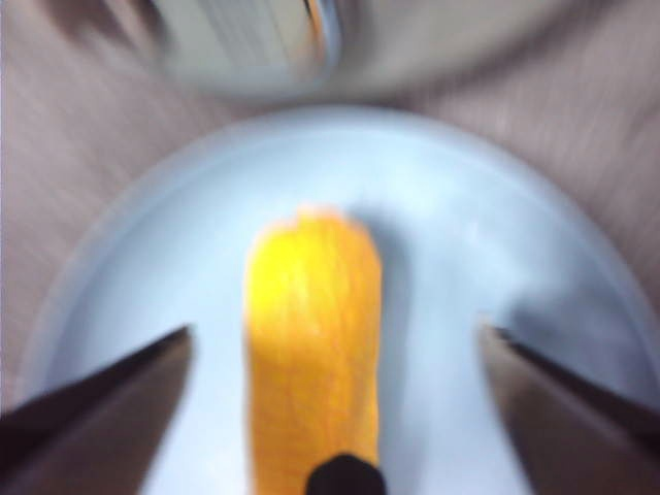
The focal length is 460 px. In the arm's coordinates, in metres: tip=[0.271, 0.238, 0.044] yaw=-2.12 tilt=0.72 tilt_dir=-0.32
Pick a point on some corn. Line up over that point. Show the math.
Corn: at (311, 341)
Going straight down, the gripper lands at: (337, 336)
Offset right in the image ≈ -0.004 m
Offset up in the image ≈ -0.003 m
Image right, in the arm's axes = (cos(yaw), sin(yaw)) = (cos(-2.12), sin(-2.12)) = (-0.522, -0.853)
Image up, in the arm's axes = (-sin(yaw), cos(yaw)) = (0.853, -0.522)
Move = offset right × image right + offset up × image up = -0.004 × (-0.522, -0.853) + (-0.003) × (0.853, -0.522) = (0.000, 0.005) m
Goal = tip + move = (0.271, 0.238) + (0.000, 0.005) = (0.271, 0.243) m
Length of the move = √(0.000² + 0.005²) = 0.005 m
Lined up before the move (within 0.02 m)? 0.005 < 0.02, so yes
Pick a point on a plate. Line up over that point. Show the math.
Plate: at (495, 237)
Going straight down, the gripper lands at: (337, 336)
Offset right in the image ≈ 0.049 m
Offset up in the image ≈ 0.033 m
Image right, in the arm's axes = (cos(yaw), sin(yaw)) = (cos(-2.12), sin(-2.12)) = (-0.522, -0.853)
Image up, in the arm's axes = (-sin(yaw), cos(yaw)) = (0.853, -0.522)
Move = offset right × image right + offset up × image up = 0.049 × (-0.522, -0.853) + 0.033 × (0.853, -0.522) = (0.003, -0.059) m
Goal = tip + move = (0.271, 0.238) + (0.003, -0.059) = (0.274, 0.179) m
Length of the move = √(0.003² + (-0.059)²) = 0.059 m
Lined up before the move (within 0.02 m)? 0.059 ≥ 0.02, so no
